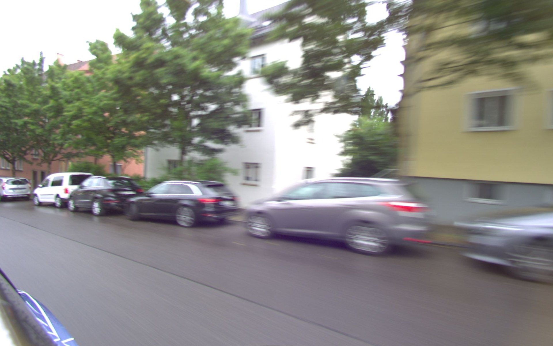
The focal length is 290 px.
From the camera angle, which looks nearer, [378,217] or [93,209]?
[378,217]

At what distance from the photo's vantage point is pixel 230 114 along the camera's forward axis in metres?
11.7

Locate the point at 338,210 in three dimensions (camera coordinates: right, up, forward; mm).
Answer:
(1345, -761, 5802)

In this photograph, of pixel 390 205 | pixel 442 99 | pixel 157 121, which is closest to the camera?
pixel 390 205

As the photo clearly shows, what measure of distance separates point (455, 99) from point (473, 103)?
550 millimetres

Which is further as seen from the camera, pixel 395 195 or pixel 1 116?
pixel 1 116

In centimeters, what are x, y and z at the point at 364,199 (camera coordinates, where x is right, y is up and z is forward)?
(181, -52, 563)

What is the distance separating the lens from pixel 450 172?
9.64 meters

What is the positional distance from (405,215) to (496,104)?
674 centimetres

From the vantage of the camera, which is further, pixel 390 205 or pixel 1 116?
pixel 1 116

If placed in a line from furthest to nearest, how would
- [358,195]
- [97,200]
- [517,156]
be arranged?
[97,200], [517,156], [358,195]

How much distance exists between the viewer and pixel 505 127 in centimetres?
885

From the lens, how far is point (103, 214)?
11.5m

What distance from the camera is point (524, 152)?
27.6ft

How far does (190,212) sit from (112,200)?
4468 mm

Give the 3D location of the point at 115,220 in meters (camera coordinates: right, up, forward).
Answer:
(-5.79, -1.73, 10.58)

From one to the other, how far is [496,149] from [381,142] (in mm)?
6036

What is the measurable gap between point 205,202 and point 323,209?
12.8 feet

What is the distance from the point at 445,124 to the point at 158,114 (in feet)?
41.5

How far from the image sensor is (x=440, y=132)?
32.4 ft

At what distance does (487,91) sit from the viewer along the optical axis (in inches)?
361

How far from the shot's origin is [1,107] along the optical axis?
19183 millimetres

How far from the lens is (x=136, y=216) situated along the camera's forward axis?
33.2ft
